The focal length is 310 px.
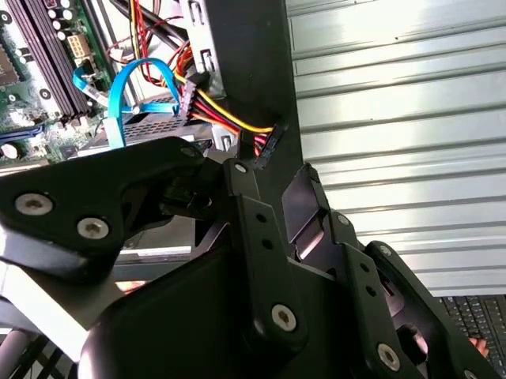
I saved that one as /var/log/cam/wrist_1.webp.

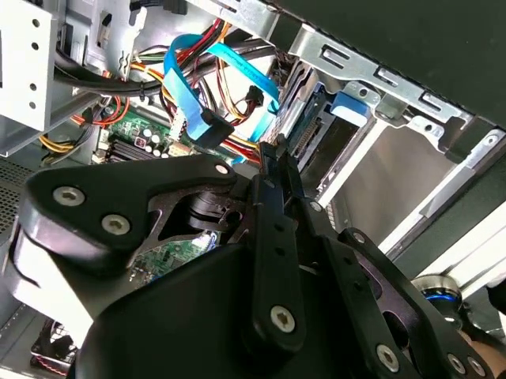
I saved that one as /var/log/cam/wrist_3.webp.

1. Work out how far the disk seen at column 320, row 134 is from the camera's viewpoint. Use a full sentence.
Looking through the camera, the disk seen at column 320, row 134 is about 15.7 centimetres away.
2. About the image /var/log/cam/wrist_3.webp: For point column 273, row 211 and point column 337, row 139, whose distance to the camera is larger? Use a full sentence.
Of point column 273, row 211 and point column 337, row 139, the one sitting further away is point column 337, row 139.
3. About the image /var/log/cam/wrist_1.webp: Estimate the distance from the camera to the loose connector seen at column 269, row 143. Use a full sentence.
The camera is separated from the loose connector seen at column 269, row 143 by 15.2 centimetres.
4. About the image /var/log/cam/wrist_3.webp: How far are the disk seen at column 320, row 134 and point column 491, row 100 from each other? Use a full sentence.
A straight line from the disk seen at column 320, row 134 to point column 491, row 100 would be 7.0 centimetres long.
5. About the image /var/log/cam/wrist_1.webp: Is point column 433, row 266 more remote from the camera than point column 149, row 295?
Yes
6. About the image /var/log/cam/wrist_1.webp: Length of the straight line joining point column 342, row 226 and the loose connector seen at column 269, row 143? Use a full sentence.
The distance of point column 342, row 226 from the loose connector seen at column 269, row 143 is about 5.5 centimetres.
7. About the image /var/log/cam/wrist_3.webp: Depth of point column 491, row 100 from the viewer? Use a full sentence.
Along the camera's viewing axis, point column 491, row 100 is 12.0 centimetres out.
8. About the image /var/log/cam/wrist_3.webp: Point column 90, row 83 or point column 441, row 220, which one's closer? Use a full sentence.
Of point column 441, row 220 and point column 90, row 83, nearest the camera position is point column 441, row 220.
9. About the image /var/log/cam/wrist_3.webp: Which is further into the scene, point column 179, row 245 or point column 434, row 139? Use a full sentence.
Out of point column 179, row 245 and point column 434, row 139, the one further from the camera is point column 179, row 245.
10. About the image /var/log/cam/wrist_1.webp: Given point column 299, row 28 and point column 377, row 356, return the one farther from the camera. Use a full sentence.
Seen from the camera, of point column 299, row 28 and point column 377, row 356 the further one is point column 299, row 28.
